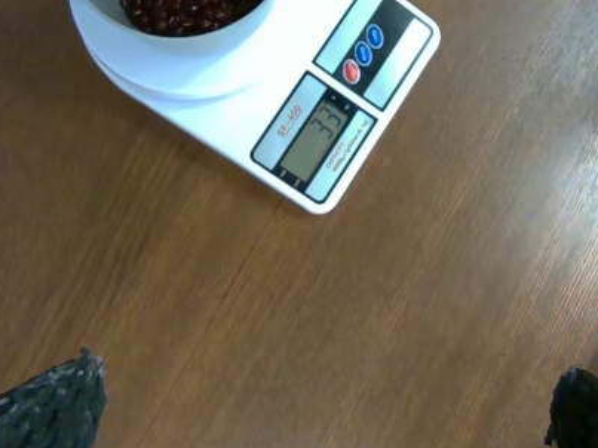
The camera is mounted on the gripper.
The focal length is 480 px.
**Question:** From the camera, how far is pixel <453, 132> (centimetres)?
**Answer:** about 32.4 centimetres

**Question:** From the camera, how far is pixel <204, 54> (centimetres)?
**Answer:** about 27.9 centimetres

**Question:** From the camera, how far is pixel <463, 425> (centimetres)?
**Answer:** about 30.7 centimetres

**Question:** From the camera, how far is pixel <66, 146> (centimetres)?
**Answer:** about 32.9 centimetres

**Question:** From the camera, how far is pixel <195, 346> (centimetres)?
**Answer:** about 31.5 centimetres

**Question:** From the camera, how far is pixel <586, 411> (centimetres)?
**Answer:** about 8.4 centimetres

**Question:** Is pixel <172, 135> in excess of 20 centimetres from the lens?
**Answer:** yes

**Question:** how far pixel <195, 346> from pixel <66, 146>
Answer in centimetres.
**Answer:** about 15.7 centimetres

